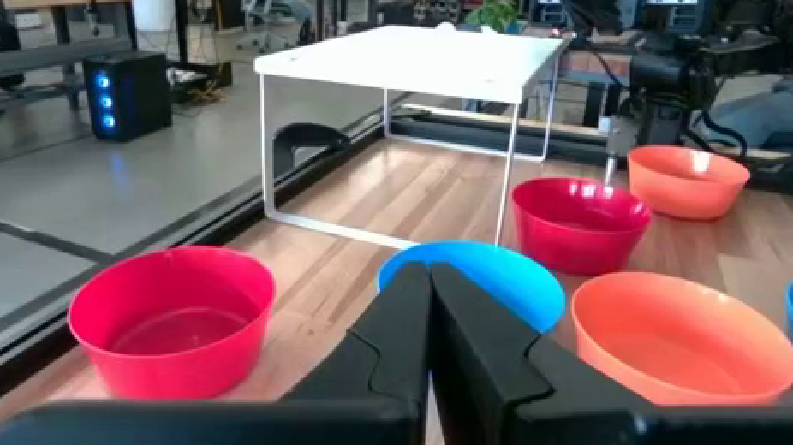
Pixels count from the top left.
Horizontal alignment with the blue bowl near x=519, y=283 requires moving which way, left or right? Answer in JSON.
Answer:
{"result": "right"}
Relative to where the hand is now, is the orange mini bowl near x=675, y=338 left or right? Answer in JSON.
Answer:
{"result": "right"}
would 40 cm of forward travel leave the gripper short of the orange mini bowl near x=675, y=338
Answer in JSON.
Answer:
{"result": false}
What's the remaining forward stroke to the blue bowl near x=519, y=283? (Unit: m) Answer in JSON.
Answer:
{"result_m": 0.244}
